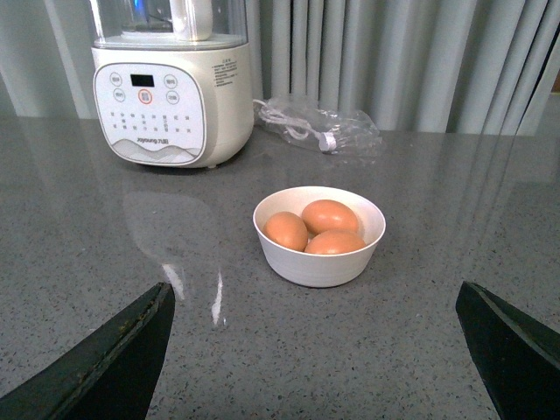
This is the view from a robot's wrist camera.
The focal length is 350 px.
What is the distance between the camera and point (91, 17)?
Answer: Depth: 0.434m.
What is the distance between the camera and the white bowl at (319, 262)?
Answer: Depth: 0.273m.
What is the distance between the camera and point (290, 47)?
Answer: Depth: 0.648m.
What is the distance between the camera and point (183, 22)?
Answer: Depth: 0.431m.
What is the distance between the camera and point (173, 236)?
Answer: Depth: 0.370m.
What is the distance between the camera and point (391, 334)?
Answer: Depth: 0.260m.
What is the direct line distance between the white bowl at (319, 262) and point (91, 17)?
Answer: It's about 0.425m.
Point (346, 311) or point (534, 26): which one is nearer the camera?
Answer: Going with point (346, 311).
